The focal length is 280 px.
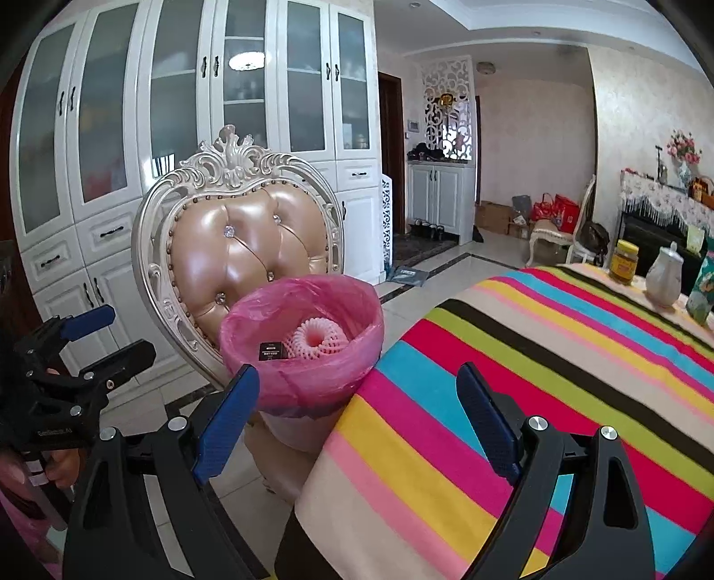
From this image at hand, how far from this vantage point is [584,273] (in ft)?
1.830

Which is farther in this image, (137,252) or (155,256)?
(155,256)

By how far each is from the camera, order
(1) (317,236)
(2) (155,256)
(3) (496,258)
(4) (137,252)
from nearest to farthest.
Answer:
(4) (137,252), (2) (155,256), (1) (317,236), (3) (496,258)

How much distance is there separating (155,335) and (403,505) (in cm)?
144.6

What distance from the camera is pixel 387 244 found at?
7.318 ft

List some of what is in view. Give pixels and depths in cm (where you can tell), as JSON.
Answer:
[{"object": "pink bag", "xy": [308, 357]}, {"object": "striped cloth", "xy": [536, 379], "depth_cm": 28.5}, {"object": "small black packet", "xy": [271, 350], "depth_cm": 42.1}, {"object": "ornate tan chair", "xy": [246, 250], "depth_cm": 50.8}]

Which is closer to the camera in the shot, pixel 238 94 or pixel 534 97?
pixel 238 94

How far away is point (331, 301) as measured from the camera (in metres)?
0.474

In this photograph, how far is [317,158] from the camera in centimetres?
149.0

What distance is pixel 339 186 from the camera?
167.3 centimetres

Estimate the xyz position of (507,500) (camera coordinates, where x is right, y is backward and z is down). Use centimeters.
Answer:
(12.8, -16.2, 17.8)

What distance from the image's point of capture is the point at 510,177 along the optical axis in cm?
323.2

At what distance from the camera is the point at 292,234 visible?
0.599 metres

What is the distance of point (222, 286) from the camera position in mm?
489

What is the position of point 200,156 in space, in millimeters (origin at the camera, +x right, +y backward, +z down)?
(-329, -450, -287)

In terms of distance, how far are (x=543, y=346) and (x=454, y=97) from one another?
3464mm

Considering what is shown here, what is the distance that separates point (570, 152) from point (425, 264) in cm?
256.3

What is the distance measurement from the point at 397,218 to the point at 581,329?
3.192 m
